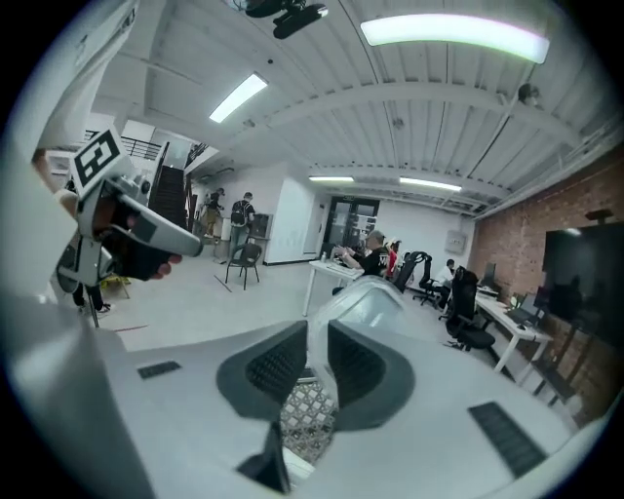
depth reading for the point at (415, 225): 4.13 m
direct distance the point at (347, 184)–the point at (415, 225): 2.53 m
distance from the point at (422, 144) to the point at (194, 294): 4.17 m
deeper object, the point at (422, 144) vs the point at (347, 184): the point at (347, 184)
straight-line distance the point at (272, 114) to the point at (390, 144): 2.08 m
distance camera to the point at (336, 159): 3.17 m
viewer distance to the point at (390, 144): 2.14 m
